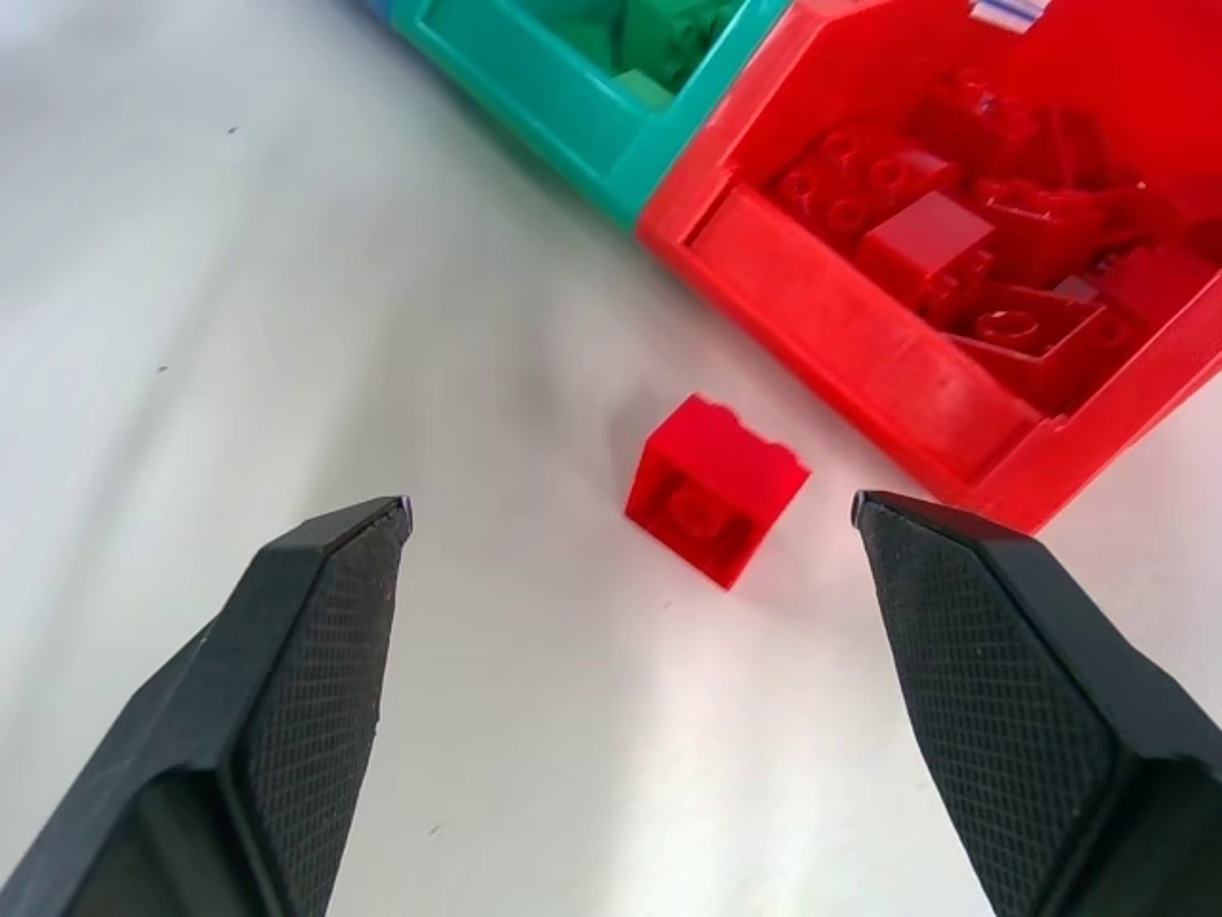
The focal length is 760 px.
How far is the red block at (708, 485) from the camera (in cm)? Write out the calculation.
Actual size ≈ 3.1 cm
Endpoints: (647, 443), (768, 527)
Size in the image = √((768 − 647)² + (527 − 443)²) = 147 px
Depth = focal length × actual size / size in the image = 760 × 3.1 / 147 = 16.0 cm
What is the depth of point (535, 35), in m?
0.201
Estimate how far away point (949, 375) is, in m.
0.161
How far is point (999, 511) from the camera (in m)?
0.157
